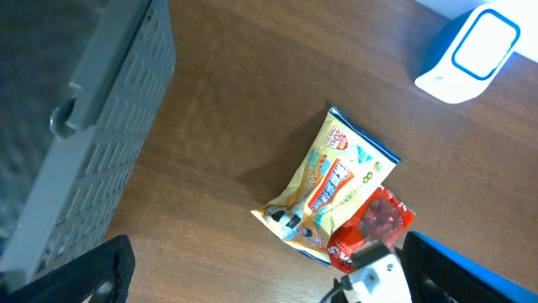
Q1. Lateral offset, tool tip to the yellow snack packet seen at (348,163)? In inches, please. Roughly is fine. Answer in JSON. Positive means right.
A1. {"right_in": 5}

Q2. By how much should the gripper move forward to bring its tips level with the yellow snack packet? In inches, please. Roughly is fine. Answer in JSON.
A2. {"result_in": 12}

